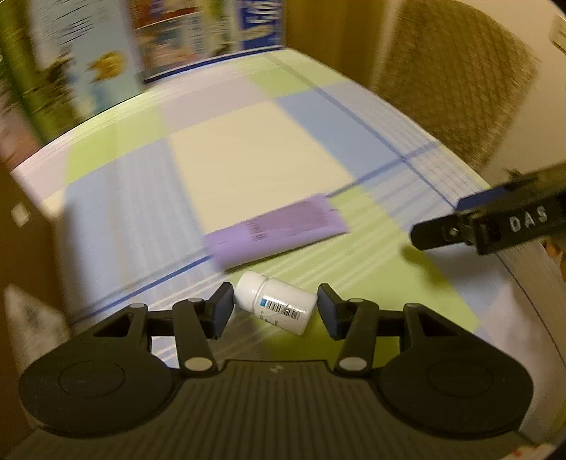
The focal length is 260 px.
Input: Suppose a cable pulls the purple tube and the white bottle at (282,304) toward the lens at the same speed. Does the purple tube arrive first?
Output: no
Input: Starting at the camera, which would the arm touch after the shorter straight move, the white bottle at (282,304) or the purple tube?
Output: the white bottle
